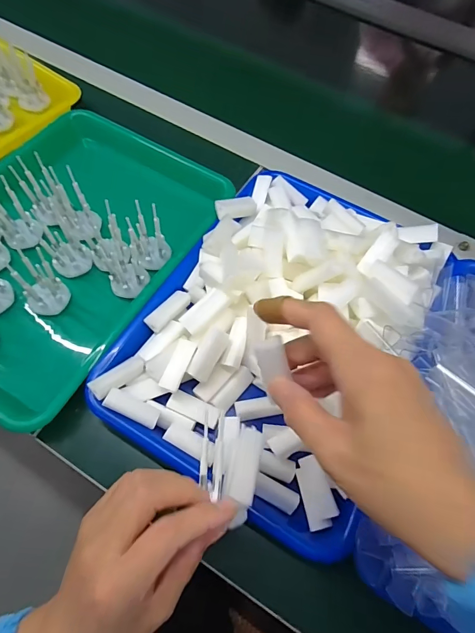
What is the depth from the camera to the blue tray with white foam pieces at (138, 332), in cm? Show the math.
Opposite edges: (341, 198), (194, 477)
Actual size parallel to the image plane ≈ 28.8 cm
Apparent size = √((341 - 194)² + (477 - 198)²) = 315 px
Focal length ≈ 380 px
Depth = focal length × actual size / apparent size = 380 × 28.8 / 315 = 34.7 cm
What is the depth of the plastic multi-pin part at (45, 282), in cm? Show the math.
Opposite edges: (17, 250), (61, 312)
Actual size parallel to the image plane ≈ 7.2 cm
Apparent size = √((61 - 17)² + (312 - 250)²) = 76 px
Depth = focal length × actual size / apparent size = 380 × 7.2 / 76 = 36.0 cm
